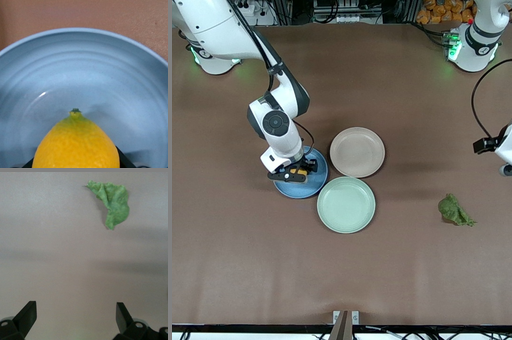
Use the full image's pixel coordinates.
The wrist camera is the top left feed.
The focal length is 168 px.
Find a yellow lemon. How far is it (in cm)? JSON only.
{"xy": [76, 157], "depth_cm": 9.4}
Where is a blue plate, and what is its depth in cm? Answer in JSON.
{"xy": [140, 97], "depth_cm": 13.5}
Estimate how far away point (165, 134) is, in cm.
13.6
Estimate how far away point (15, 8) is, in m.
0.142
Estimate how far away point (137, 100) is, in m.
0.136
